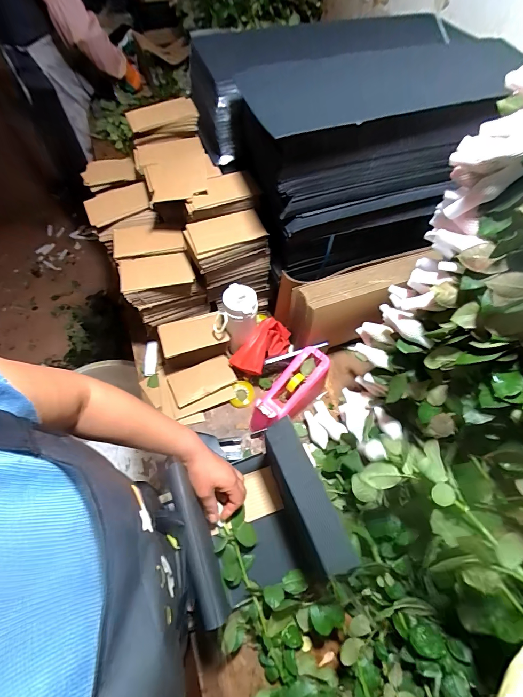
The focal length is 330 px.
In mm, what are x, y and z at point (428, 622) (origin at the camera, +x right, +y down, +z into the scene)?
(251, 411, 489)

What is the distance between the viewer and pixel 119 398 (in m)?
0.480

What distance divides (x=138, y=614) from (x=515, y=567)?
1.240ft

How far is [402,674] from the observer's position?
487 millimetres

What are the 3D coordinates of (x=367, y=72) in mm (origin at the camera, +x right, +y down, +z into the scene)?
(219, -566, 670)

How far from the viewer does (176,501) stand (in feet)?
1.625

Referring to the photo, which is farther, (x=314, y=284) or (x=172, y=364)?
(x=172, y=364)

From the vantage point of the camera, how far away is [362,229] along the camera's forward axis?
0.630 metres

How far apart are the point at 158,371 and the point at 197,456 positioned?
291 millimetres

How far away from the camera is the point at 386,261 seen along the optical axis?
2.228ft

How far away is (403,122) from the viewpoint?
49.5 centimetres

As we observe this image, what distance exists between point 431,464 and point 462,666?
29.1cm

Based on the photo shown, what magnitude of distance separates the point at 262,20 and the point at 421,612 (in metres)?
1.635

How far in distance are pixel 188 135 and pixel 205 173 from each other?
10.4cm

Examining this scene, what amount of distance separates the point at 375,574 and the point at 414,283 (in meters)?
0.478

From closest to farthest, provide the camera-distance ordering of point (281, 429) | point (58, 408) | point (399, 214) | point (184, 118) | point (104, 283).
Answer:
1. point (58, 408)
2. point (281, 429)
3. point (399, 214)
4. point (184, 118)
5. point (104, 283)

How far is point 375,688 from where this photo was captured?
1.627 feet

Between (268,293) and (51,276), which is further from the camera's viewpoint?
(51,276)

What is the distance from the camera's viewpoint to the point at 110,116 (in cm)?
126.7

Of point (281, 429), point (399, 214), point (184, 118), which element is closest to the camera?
point (281, 429)

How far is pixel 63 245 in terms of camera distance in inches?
90.22

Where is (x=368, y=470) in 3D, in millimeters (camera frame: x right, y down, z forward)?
(155, 178, 474)

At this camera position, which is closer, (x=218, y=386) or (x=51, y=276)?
(x=218, y=386)
